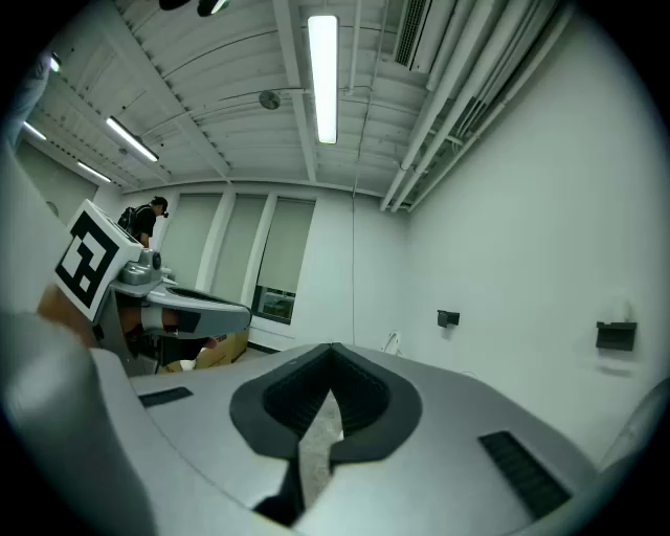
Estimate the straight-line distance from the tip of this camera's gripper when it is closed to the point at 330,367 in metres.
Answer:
0.021

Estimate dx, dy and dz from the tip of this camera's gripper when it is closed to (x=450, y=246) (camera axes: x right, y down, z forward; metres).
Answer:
(1.151, -0.230, 1.261)

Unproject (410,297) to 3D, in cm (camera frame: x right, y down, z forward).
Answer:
(102.8, 46.1, 202.2)

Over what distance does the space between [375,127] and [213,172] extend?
326.0cm

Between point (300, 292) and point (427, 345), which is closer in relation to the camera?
point (427, 345)

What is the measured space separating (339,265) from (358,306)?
688mm

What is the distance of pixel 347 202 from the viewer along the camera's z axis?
2678 mm

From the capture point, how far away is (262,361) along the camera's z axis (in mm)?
74

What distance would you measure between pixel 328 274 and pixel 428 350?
1.662 metres

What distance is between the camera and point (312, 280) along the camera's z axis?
2.400 m

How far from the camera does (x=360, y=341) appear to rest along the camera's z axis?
2.204m

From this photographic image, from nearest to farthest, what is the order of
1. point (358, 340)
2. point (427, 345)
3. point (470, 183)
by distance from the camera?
point (470, 183) → point (427, 345) → point (358, 340)

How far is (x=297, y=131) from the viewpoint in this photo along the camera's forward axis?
5.699 feet

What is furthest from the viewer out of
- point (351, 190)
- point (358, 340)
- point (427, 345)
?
point (351, 190)

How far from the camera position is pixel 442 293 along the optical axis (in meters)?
1.377

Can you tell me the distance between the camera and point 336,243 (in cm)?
251.8

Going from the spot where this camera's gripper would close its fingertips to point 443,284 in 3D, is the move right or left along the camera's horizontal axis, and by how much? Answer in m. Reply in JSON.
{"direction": "right", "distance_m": 1.079}

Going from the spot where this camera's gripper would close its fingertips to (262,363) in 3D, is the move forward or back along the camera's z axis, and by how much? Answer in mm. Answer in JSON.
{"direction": "back", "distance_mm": 35}

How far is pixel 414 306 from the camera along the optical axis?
1.891 meters

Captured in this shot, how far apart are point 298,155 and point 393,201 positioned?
5.620ft

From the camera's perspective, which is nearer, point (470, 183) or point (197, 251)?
point (470, 183)

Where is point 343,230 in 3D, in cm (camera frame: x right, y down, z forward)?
(13.1, -55.3, 256.1)

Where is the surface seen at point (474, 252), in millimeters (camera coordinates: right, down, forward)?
(1119, -93, 1030)

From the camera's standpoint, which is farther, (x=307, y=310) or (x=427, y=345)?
(x=307, y=310)

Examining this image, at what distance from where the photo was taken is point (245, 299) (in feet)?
7.511

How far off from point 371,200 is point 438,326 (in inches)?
88.62

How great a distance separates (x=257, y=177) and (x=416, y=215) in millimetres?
2863
